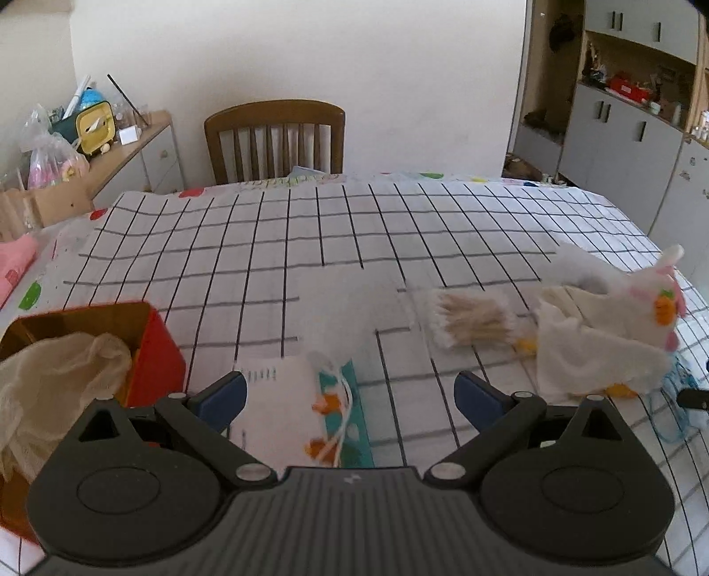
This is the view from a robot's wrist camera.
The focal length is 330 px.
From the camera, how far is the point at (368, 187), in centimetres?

46.0 cm.

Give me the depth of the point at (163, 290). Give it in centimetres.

30.3 cm.

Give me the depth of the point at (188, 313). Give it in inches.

11.1 in.

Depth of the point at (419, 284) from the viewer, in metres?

0.314 m.

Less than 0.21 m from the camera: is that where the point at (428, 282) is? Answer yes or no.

No.

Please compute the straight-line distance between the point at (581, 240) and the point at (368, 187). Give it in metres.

0.322 m.

